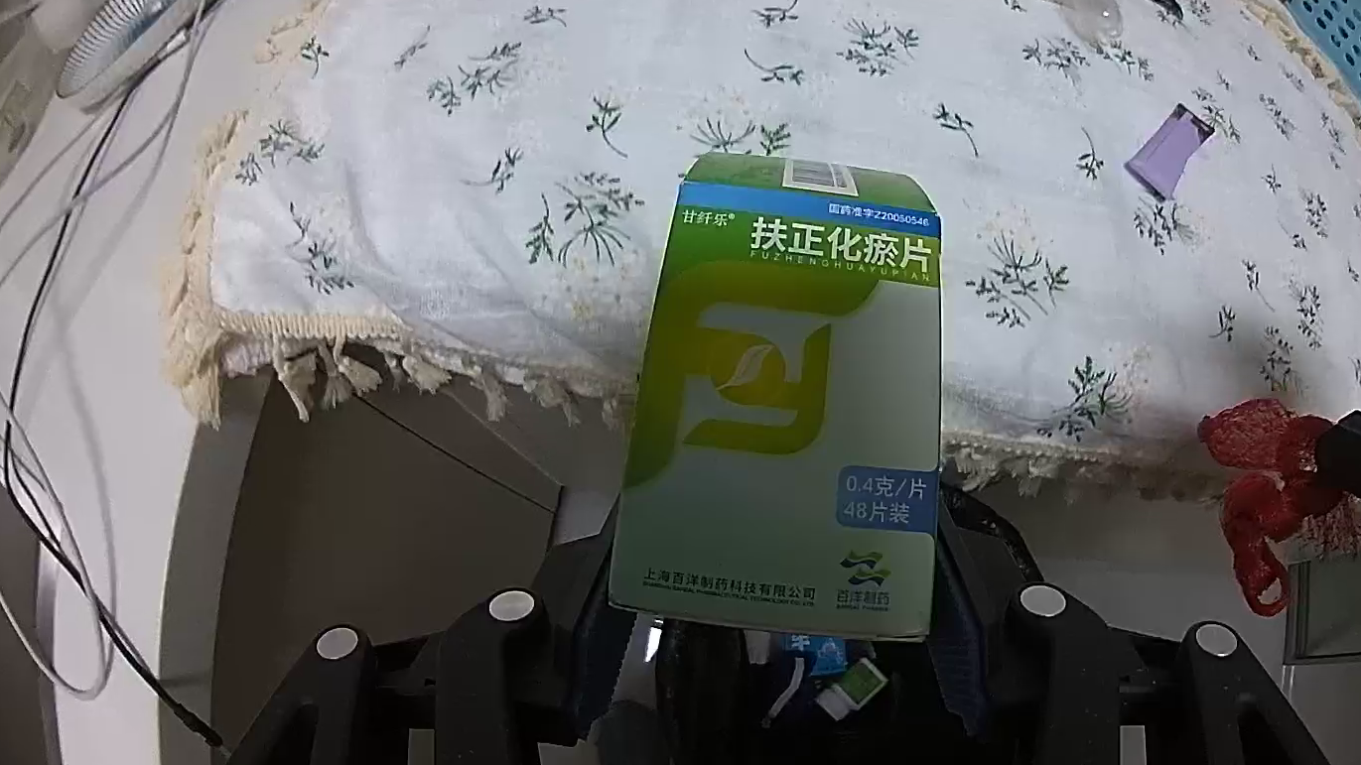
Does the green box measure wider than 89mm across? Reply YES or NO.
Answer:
NO
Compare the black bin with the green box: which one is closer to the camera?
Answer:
the green box
